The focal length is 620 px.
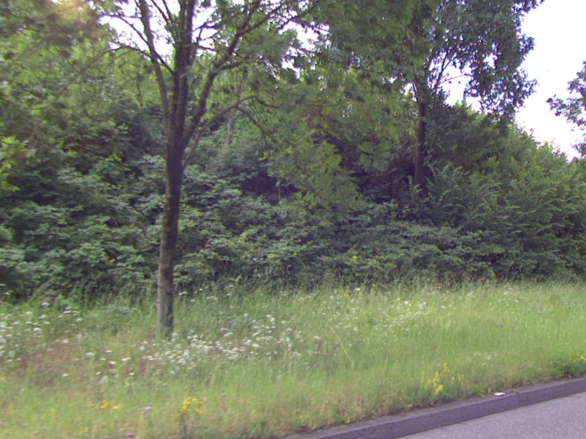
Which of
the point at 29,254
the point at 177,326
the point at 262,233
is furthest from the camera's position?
the point at 262,233

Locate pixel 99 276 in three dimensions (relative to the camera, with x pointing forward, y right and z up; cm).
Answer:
(1042, -316, -90)

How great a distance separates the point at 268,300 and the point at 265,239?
3298mm

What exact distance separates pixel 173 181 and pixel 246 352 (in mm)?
7613

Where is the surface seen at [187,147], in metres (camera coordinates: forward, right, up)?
(17.23, -2.83, 1.86)

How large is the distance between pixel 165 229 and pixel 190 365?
19.4 ft

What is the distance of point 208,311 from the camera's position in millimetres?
10703

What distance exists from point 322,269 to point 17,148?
681 cm

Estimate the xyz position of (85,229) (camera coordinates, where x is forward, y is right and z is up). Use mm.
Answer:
(12098, -3914, -193)

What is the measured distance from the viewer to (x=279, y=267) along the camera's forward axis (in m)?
13.5

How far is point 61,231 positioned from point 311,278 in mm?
5518

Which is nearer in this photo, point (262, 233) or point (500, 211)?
point (262, 233)

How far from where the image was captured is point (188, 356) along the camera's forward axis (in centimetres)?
797

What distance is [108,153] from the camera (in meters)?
15.7

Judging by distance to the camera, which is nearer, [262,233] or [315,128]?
[315,128]

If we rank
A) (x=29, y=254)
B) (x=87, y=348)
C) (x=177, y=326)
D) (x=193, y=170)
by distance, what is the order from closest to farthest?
1. (x=87, y=348)
2. (x=177, y=326)
3. (x=29, y=254)
4. (x=193, y=170)

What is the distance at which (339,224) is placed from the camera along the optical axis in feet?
53.3

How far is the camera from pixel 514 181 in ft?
70.3

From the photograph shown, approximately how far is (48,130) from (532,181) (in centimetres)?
1413

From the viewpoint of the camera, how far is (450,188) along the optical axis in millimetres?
19148

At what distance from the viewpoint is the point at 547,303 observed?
45.3 feet

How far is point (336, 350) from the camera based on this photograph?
809cm
